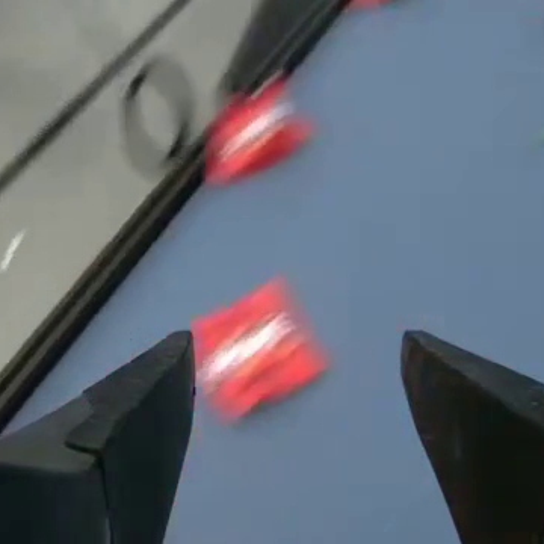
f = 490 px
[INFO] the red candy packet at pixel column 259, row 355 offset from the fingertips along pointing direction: 0.189 m
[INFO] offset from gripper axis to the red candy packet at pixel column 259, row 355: left 0.008 m, then down 0.104 m
